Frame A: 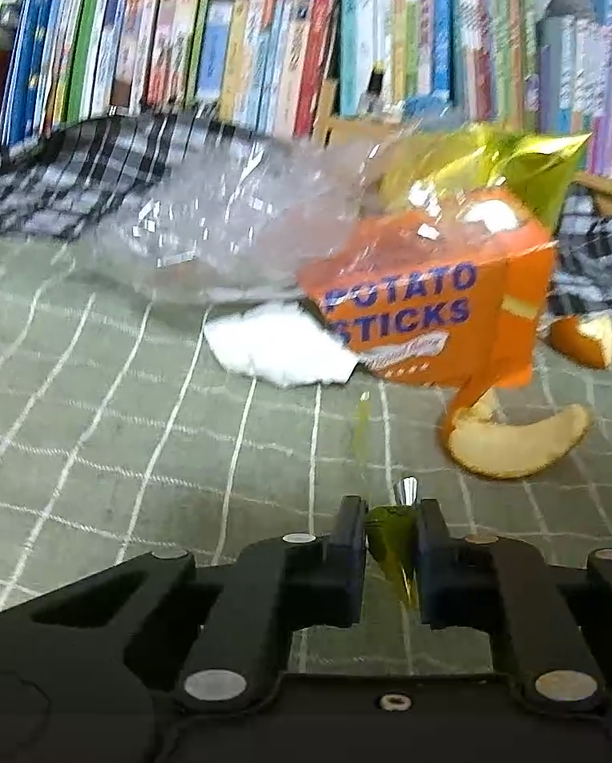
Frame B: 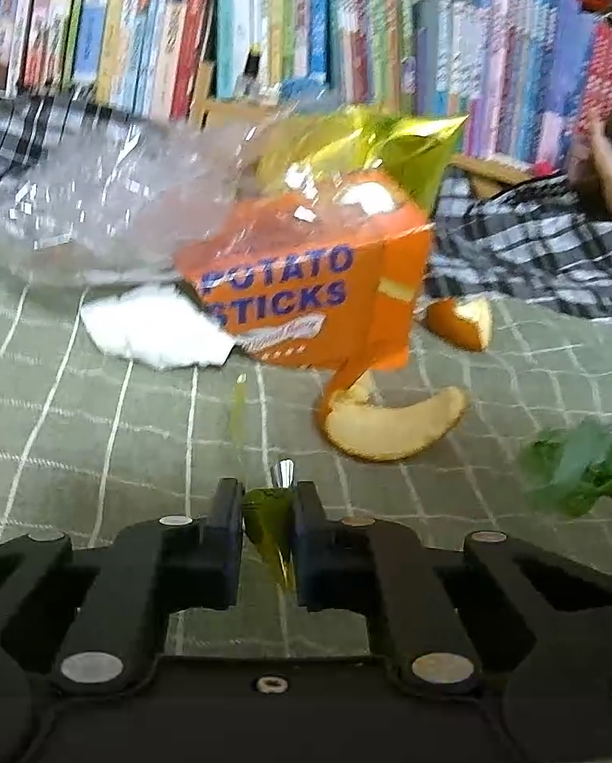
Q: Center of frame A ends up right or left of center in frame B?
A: left
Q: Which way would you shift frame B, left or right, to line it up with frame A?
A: right
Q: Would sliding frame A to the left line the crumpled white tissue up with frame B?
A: yes
